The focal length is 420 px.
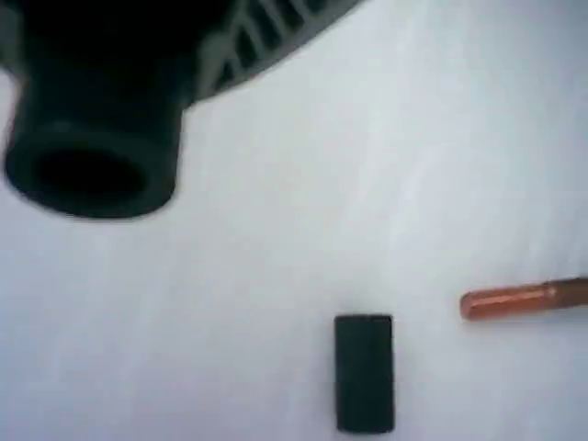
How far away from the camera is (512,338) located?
26.2cm

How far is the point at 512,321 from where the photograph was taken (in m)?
0.261

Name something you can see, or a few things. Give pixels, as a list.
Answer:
- held sleeve [93, 169]

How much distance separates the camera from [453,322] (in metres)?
0.268

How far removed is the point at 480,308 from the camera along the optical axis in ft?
0.847
